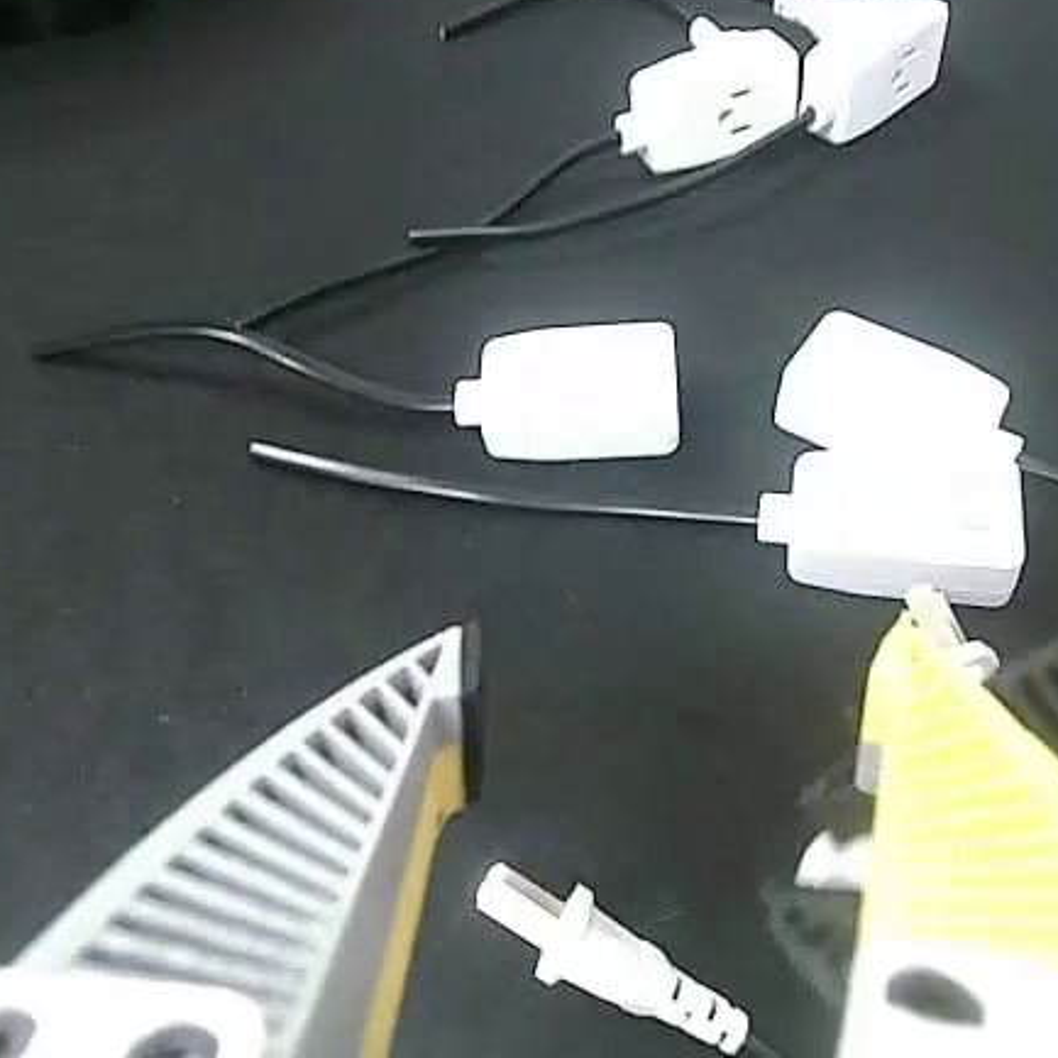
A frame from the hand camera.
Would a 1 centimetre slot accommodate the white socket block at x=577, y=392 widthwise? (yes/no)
No
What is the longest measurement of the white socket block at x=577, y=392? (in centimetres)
Around 5.5 centimetres
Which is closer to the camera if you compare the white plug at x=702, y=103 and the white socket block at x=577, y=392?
The white socket block
